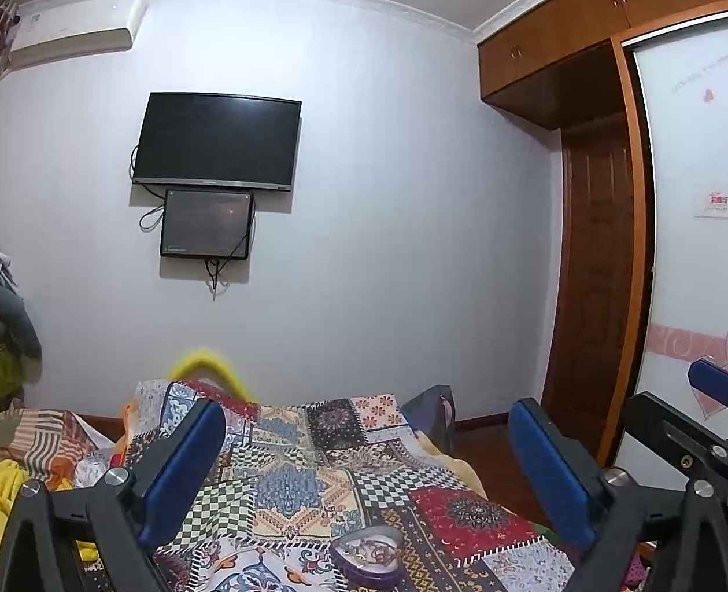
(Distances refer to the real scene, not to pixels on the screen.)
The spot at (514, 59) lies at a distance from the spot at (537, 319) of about 1.59 metres.
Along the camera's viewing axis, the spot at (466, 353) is 1.93 metres out.
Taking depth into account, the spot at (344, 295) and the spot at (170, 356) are 0.86 metres apart.
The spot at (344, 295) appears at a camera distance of 1.65 metres.
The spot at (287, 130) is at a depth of 1.42 metres.
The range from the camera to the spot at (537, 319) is 2.11 metres.
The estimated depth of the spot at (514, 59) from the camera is 1.49 metres.
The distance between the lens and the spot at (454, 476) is 0.66 metres.
